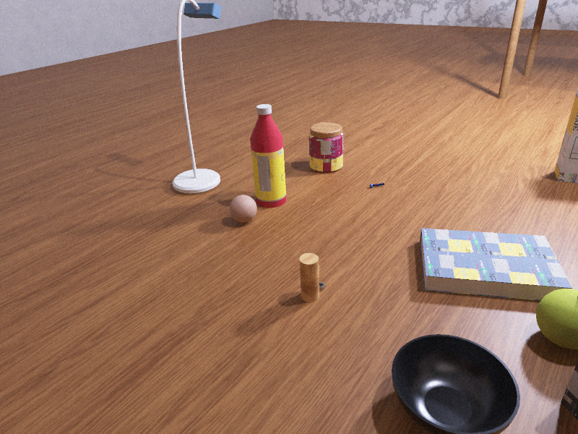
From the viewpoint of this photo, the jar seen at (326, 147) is 106.2 cm away.
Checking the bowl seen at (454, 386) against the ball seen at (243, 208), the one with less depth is the bowl.
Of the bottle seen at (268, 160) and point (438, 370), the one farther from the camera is the bottle seen at (268, 160).
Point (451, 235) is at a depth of 78.2 cm.
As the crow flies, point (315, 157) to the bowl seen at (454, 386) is 66.8 cm.
